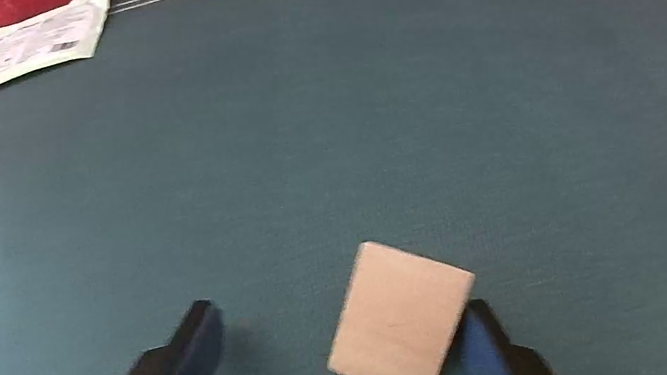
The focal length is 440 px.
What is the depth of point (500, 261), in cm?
13.9
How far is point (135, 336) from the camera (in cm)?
12.9
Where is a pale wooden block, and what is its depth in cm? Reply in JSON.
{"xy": [405, 303], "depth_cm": 11.0}
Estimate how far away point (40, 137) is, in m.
0.20
